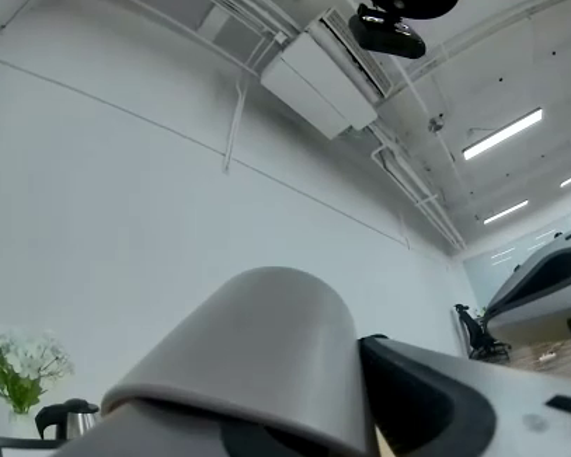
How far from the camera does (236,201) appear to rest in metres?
1.203

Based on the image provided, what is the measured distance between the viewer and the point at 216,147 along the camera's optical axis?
1.282 m

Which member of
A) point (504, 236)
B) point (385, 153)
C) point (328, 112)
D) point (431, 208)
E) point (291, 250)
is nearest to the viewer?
point (291, 250)

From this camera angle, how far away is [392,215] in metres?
2.740

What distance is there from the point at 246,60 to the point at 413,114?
221.2 centimetres

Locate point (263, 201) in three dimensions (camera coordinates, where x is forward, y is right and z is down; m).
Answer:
(1.335, -0.140, -0.168)

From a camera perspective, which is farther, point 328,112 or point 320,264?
point 328,112

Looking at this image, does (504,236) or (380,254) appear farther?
(504,236)

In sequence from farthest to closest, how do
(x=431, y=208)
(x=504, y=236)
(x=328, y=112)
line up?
1. (x=504, y=236)
2. (x=431, y=208)
3. (x=328, y=112)

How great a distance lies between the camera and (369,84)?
1.533 meters

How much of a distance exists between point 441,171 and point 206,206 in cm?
408.2

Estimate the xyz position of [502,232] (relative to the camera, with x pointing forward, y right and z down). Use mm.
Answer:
(3376, 5128, 25)

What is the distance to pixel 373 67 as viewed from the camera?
1.446 m

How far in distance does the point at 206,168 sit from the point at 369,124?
60.98 inches

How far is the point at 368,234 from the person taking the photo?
2.008 meters

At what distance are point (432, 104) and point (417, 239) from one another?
6.934 ft

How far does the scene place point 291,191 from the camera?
154.8cm

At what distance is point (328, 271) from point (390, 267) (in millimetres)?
1006

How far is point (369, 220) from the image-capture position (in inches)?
85.25

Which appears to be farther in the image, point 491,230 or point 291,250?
point 491,230

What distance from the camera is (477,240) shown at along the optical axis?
3.891 m

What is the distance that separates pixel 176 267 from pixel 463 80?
3.480 m

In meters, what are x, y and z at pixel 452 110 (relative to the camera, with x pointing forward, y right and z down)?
(2.175, 2.240, -1.767)
